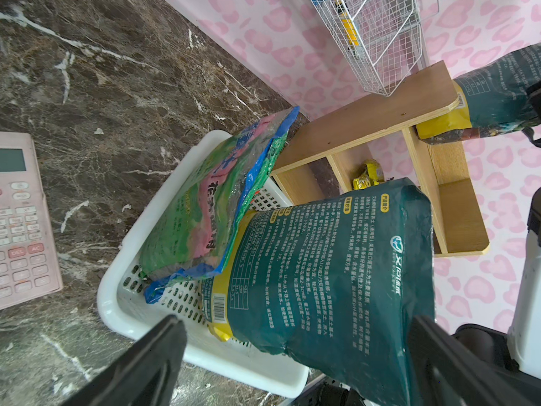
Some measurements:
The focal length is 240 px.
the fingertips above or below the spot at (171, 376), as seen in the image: Above.
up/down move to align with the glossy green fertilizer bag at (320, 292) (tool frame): 9.4 centimetres down.
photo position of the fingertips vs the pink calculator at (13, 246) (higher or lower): Lower.
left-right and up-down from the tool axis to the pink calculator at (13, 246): 27.7 centimetres to the left, 6.2 centimetres down.
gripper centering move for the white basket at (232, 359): 8.3 centimetres to the left, 23.3 centimetres down.
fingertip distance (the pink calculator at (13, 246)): 30.9 centimetres.
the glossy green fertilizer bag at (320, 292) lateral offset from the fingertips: 2.2 centimetres to the right.
